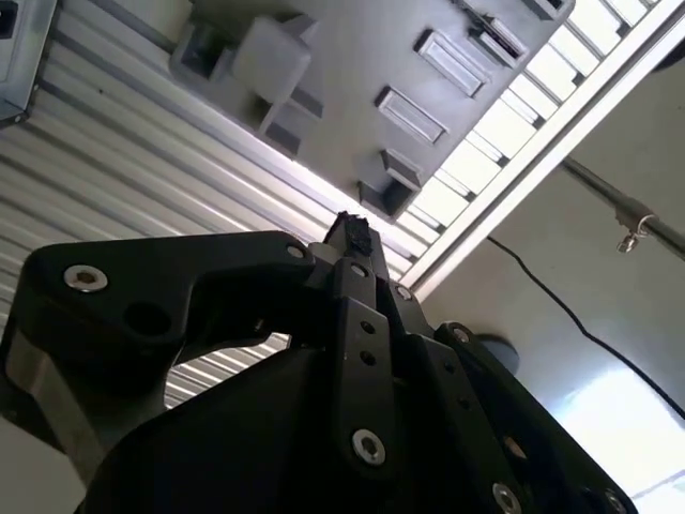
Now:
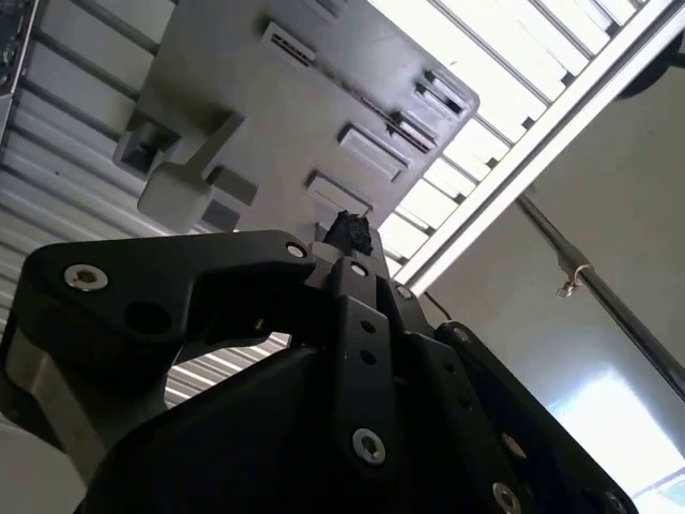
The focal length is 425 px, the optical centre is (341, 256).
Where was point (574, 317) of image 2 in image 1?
[594, 303]
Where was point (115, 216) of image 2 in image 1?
[164, 145]
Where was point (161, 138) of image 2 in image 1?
[221, 43]
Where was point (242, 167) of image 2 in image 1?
[307, 82]
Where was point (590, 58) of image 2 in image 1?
out of view
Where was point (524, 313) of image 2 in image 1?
[544, 298]
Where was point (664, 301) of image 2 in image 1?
out of view
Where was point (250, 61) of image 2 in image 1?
out of view
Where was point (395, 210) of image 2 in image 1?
[468, 137]
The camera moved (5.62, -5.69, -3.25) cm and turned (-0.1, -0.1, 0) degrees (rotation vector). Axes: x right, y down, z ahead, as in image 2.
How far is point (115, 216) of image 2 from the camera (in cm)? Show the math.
Same point in image 1: (164, 145)
Lens distortion: small
Corrected for the turn = (164, 145) rotated by (0.1, 0.1, 0) degrees = (165, 144)
Disparity in y = 144 - 216 = -72 px
Pixels from centre = 144 - 256 = -112 px
Depth = (focal length * move down - pixels from centre * move ahead) / disparity = (425 * (-5.69) - (-112) * (-3.25)) / (-72) = (-2418.25 - 364) / (-72) = -2782.25 / (-72) = 38.6 cm
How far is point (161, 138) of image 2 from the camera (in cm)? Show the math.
Same point in image 1: (221, 43)
Lens distortion: small
Corrected for the turn = (221, 43) rotated by (0.1, 0.1, 0) degrees = (222, 42)
Disparity in y = 42 - 138 = -96 px
Pixels from centre = 42 - 256 = -214 px
Depth = (focal length * move down - pixels from centre * move ahead) / disparity = (425 * (-5.69) - (-214) * (-3.25)) / (-96) = (-2418.25 - 695.5) / (-96) = -3113.75 / (-96) = 32.4 cm
